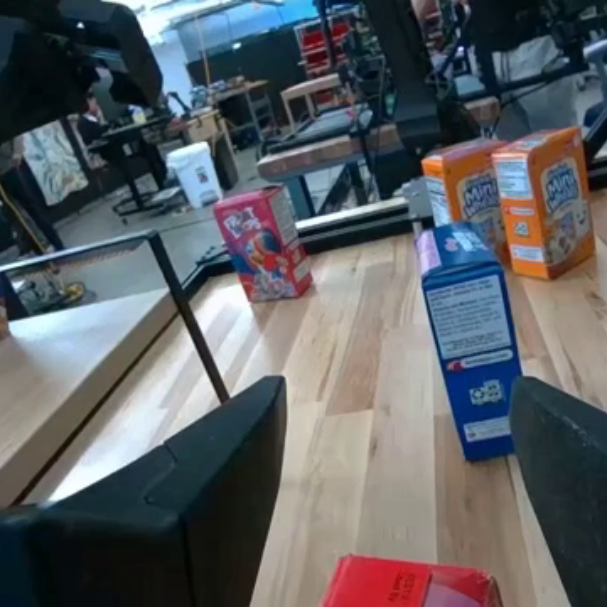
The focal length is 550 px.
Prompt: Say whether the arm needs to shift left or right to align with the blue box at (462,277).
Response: right

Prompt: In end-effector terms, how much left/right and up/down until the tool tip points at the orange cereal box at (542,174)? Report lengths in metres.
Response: right: 0.149 and up: 0.003

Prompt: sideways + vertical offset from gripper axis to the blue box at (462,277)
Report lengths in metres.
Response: right: 0.043 and down: 0.024

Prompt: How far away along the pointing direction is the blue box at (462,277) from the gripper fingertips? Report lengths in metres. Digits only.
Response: 0.167

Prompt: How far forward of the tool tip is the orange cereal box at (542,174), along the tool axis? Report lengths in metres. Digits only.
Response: 0.386

